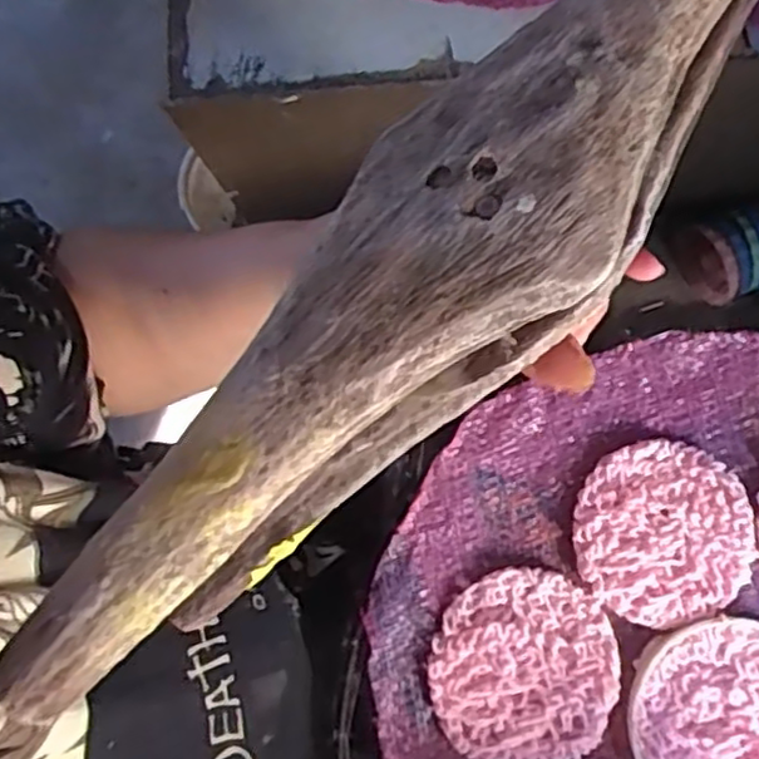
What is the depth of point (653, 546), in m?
0.357
